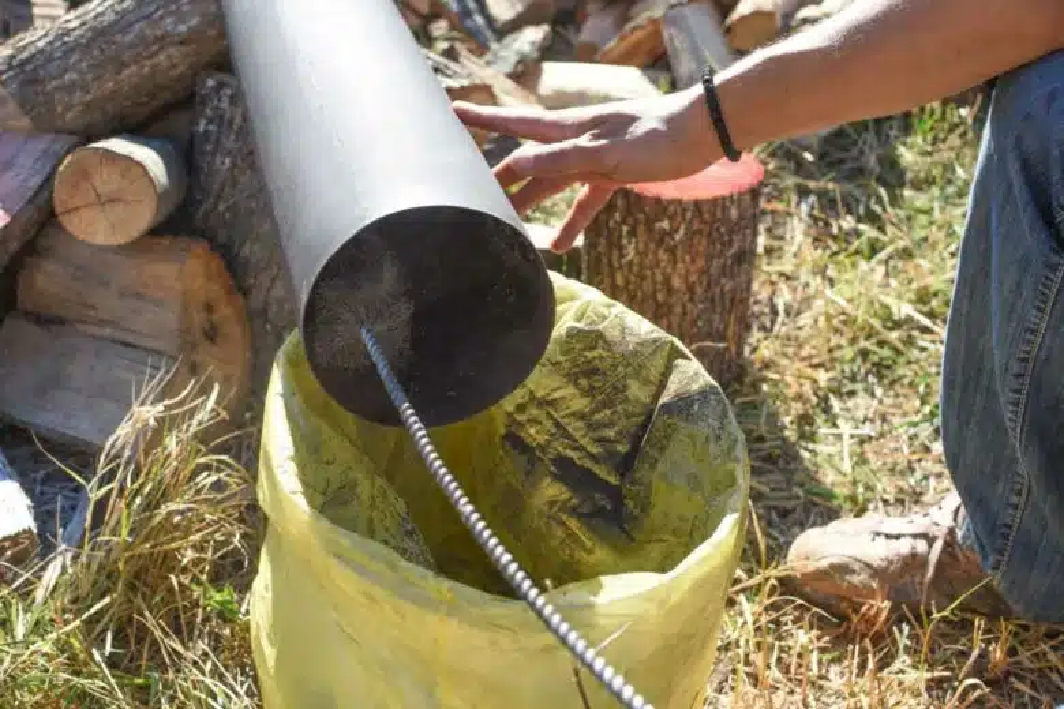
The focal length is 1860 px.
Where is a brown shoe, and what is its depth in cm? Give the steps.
Location: (894, 562)
Edge pixels: (787, 556), (986, 576)
Size in the image = √((986 − 787)² + (576 − 556)²) = 200 px
Actual size ≈ 17.0 cm
Depth = focal length × actual size ÷ size in the image = 1860 × 17.0 ÷ 200 = 158.1 cm
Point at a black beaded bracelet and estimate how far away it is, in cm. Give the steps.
Location: (718, 116)
Edge pixels: (704, 68), (733, 161)
Size in the image = √((733 − 704)² + (161 − 68)²) = 97 px
Actual size ≈ 6.9 cm
Depth = focal length × actual size ÷ size in the image = 1860 × 6.9 ÷ 97 = 132.3 cm
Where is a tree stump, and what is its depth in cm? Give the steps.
Location: (682, 258)
Edge pixels: (652, 187), (731, 378)
Size in the image = √((731 − 652)² + (378 − 187)²) = 207 px
Actual size ≈ 19.3 cm
Depth = focal length × actual size ÷ size in the image = 1860 × 19.3 ÷ 207 = 173.4 cm
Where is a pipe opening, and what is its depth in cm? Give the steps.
Location: (430, 312)
Edge pixels: (304, 345), (550, 282)
Size in the image = √((550 − 304)² + (345 − 282)²) = 254 px
Actual size ≈ 17.4 cm
Depth = focal length × actual size ÷ size in the image = 1860 × 17.4 ÷ 254 = 127.4 cm
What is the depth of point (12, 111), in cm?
167.0
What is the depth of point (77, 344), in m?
1.679
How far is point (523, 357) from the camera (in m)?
1.266
